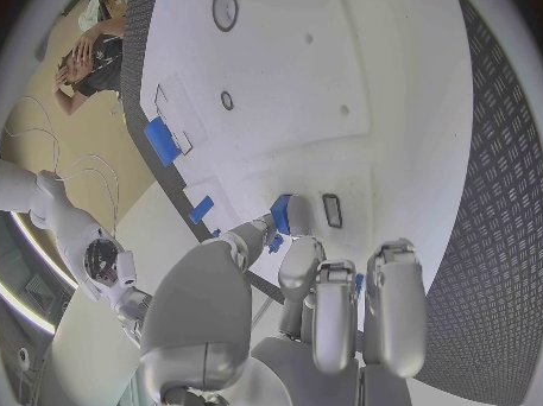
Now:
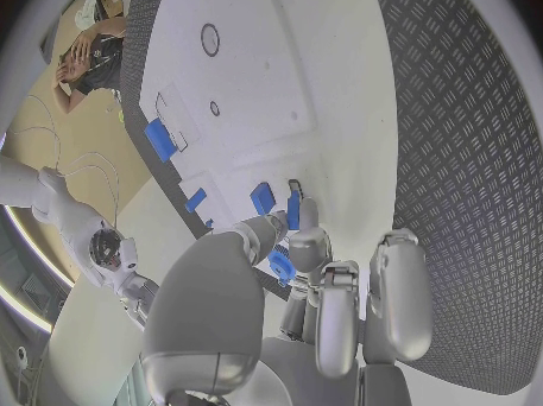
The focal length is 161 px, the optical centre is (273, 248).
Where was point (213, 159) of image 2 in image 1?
[222, 164]
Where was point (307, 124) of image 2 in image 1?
[362, 124]
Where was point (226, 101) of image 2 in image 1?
[243, 90]
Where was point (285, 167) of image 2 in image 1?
[320, 179]
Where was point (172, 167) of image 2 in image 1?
[176, 172]
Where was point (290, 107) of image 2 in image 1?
[340, 99]
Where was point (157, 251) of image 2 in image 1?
[162, 255]
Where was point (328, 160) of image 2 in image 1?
[381, 175]
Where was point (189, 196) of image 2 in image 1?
[195, 204]
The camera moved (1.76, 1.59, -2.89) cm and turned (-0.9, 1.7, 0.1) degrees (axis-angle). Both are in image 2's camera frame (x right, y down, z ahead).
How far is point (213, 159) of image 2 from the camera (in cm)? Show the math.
Same point in image 1: (222, 164)
Lens distortion: too large to triangulate
Estimated depth ~ 18.9 cm
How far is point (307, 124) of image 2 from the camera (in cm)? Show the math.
Same point in image 1: (362, 124)
Lens distortion: too large to triangulate
Estimated depth ~ 8.8 cm
